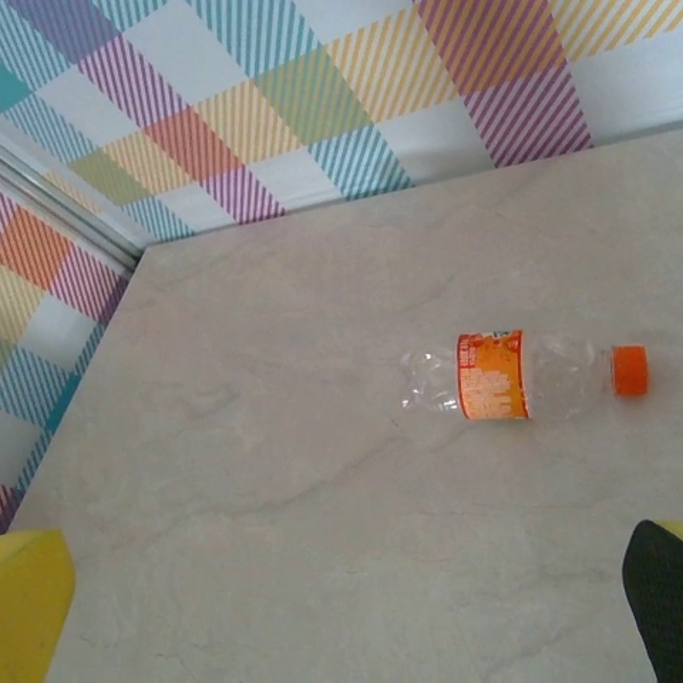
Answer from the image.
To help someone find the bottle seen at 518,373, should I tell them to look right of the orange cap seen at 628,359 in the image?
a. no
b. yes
a
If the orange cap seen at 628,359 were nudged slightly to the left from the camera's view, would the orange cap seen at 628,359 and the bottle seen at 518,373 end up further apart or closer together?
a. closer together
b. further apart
a
